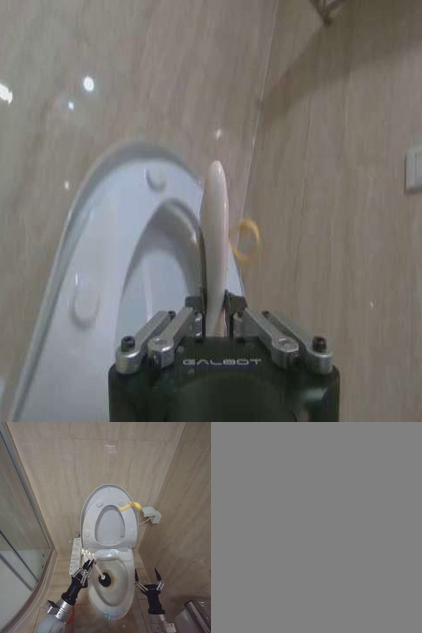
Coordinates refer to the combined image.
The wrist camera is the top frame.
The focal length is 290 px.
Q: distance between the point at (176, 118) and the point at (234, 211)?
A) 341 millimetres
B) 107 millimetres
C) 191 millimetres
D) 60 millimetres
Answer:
A) 341 millimetres
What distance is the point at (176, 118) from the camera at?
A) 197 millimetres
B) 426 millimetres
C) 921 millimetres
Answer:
C) 921 millimetres
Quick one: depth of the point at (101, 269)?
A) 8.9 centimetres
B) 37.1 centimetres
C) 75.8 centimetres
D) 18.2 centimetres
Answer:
B) 37.1 centimetres
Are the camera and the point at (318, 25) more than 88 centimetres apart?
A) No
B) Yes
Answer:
B) Yes
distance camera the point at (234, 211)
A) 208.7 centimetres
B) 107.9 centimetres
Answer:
B) 107.9 centimetres
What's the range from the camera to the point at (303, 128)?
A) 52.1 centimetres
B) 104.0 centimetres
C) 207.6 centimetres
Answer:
B) 104.0 centimetres
